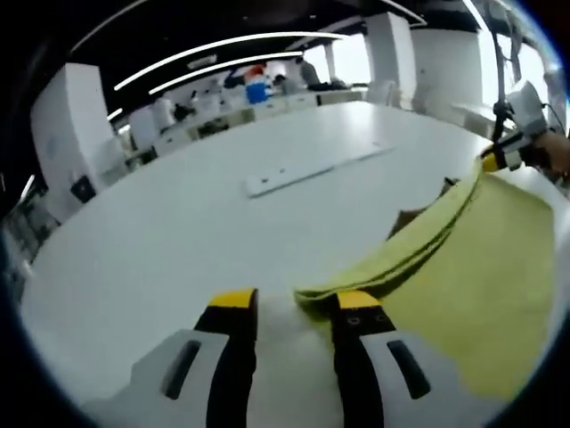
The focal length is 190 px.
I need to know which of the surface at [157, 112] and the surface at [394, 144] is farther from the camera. surface at [157, 112]
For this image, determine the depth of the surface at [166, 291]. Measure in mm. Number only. 135
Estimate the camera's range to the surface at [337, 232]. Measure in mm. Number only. 167
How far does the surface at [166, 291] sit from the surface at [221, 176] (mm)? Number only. 221
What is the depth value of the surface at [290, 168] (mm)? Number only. 285
